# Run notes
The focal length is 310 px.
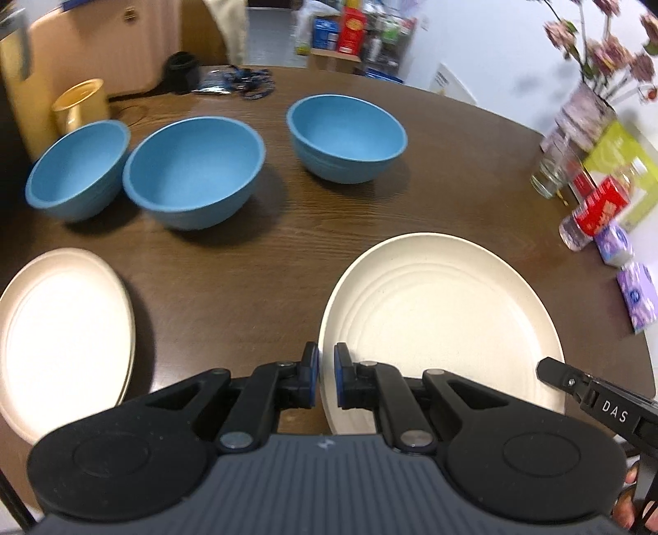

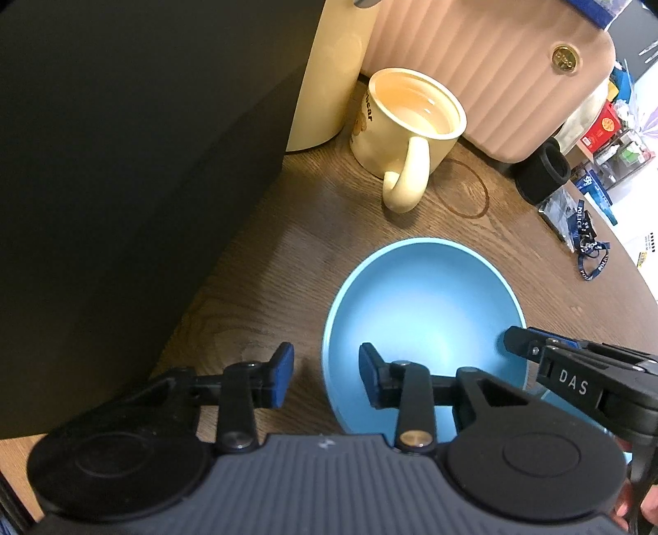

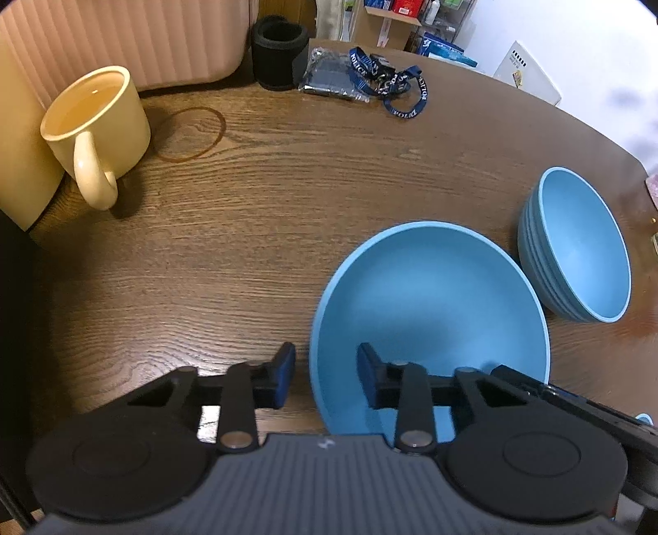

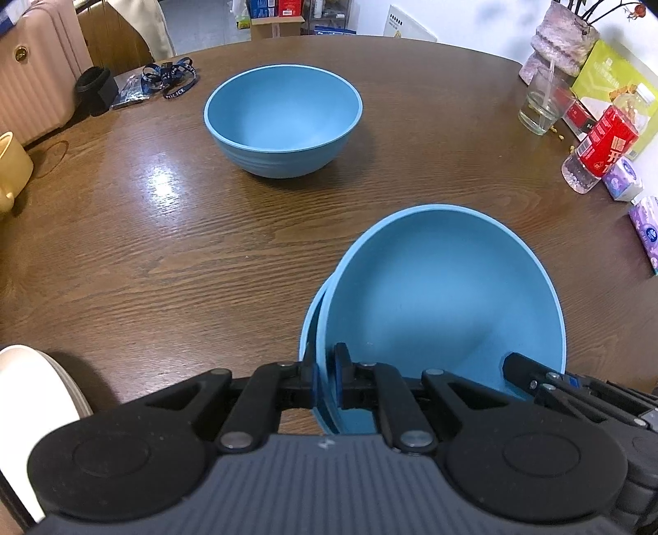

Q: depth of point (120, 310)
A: 0.236 m
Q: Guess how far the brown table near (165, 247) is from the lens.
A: 0.265 m
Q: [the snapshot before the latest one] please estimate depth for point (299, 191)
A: 0.250 m
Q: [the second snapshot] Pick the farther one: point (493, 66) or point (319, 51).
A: point (493, 66)
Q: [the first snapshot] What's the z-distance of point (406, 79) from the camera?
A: 1.706 m
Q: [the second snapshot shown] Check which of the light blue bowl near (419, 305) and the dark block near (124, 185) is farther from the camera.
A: the light blue bowl
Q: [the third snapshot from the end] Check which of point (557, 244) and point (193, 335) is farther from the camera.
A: point (557, 244)
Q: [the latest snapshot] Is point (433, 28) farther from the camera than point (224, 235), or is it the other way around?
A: point (433, 28)
